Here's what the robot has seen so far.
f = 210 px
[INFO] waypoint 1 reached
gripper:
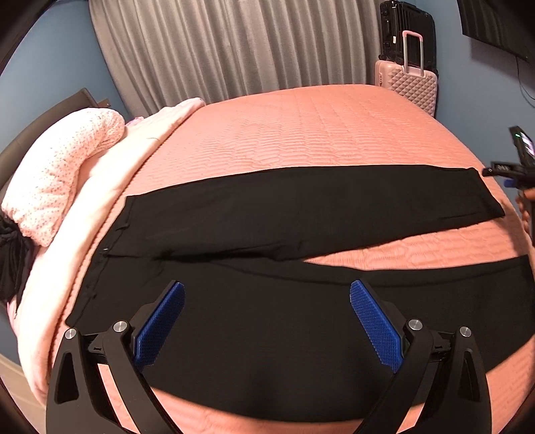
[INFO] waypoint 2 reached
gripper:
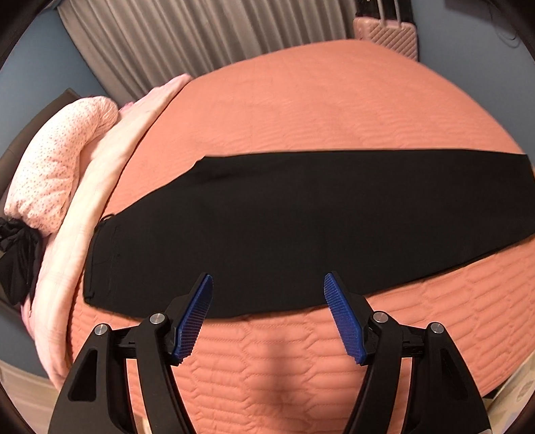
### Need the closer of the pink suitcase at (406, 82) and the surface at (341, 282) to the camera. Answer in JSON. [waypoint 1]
{"value": "surface at (341, 282)"}

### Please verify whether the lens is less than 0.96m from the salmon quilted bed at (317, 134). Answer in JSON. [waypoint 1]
{"value": true}

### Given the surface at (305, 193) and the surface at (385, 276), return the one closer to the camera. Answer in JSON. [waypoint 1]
{"value": "surface at (385, 276)"}

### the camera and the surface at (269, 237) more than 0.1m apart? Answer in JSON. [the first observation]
{"value": true}

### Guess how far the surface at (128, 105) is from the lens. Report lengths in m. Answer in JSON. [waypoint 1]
{"value_m": 1.460}

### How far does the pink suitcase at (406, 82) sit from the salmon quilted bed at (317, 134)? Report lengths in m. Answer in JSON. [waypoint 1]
{"value_m": 1.045}

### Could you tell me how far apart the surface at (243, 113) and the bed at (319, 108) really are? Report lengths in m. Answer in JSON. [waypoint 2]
{"value_m": 0.190}

